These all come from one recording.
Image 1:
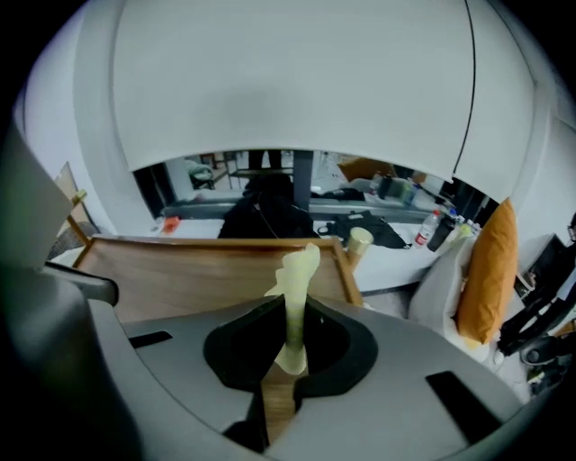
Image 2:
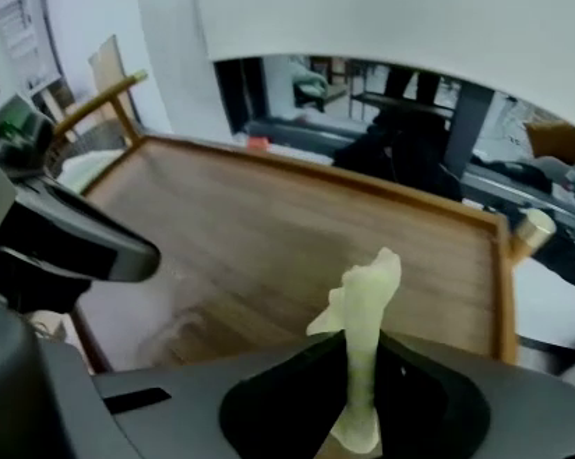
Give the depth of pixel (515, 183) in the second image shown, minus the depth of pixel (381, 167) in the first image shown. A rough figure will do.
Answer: -21 in.
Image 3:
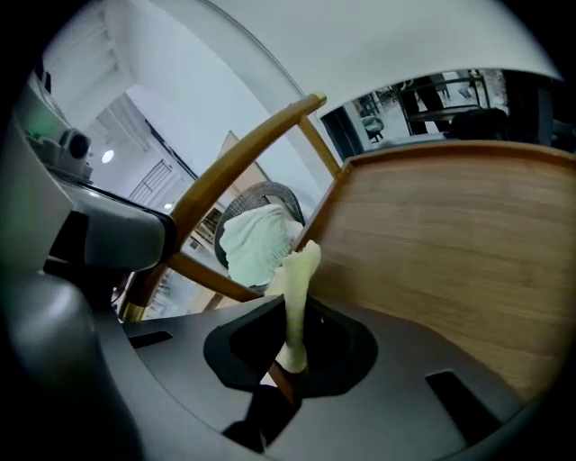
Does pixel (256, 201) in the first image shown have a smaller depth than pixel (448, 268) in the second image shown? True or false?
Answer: False.
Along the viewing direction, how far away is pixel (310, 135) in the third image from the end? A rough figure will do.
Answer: 15 in.
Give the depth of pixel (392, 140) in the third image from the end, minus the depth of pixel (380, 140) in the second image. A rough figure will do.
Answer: -5 in.
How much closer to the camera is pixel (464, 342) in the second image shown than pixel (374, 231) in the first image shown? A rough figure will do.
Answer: 20 in.
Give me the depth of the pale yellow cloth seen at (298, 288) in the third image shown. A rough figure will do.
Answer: 4 in.
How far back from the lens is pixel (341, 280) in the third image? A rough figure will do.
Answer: 5 in.
